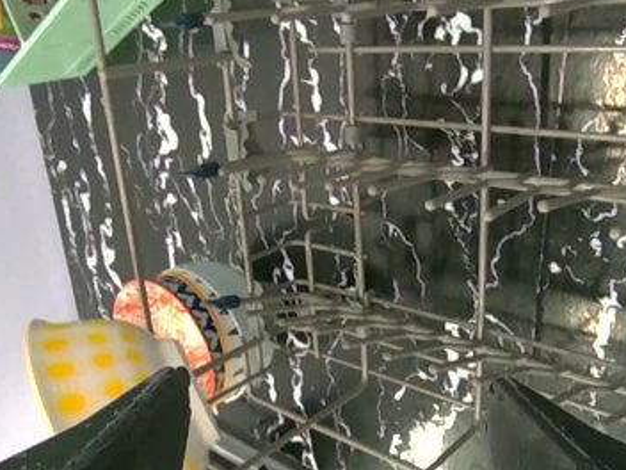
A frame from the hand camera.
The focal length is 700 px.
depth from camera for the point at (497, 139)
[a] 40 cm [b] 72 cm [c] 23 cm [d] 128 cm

[a] 40 cm

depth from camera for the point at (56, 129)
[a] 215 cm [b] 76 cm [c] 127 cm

[b] 76 cm

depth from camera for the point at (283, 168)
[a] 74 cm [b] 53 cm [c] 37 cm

[b] 53 cm

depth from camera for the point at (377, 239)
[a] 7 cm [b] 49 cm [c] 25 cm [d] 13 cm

[b] 49 cm

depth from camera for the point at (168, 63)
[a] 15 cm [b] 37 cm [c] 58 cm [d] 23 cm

[c] 58 cm

